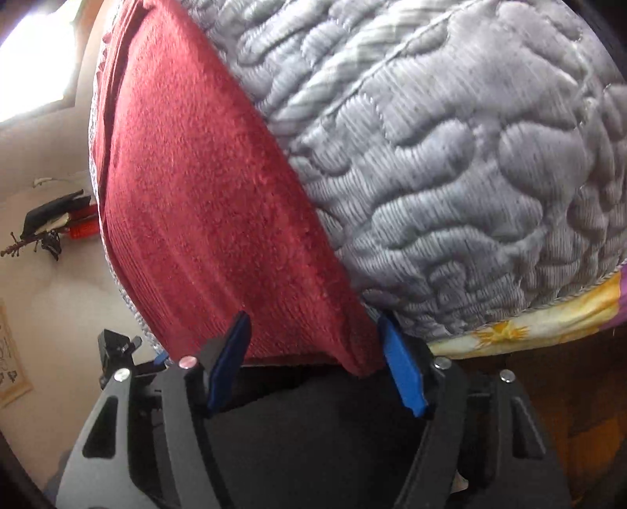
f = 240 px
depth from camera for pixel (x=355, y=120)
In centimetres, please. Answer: 7.5 centimeters
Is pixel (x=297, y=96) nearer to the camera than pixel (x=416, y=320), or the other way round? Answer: Pixel (x=297, y=96)
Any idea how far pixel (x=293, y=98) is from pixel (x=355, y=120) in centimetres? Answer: 2.8 centimeters
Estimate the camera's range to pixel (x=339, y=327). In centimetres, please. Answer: 11.7 centimeters
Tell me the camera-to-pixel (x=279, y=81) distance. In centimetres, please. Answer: 7.8 centimeters
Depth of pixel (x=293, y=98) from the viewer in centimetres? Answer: 8.1 centimeters
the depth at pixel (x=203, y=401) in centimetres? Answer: 6.1 centimeters
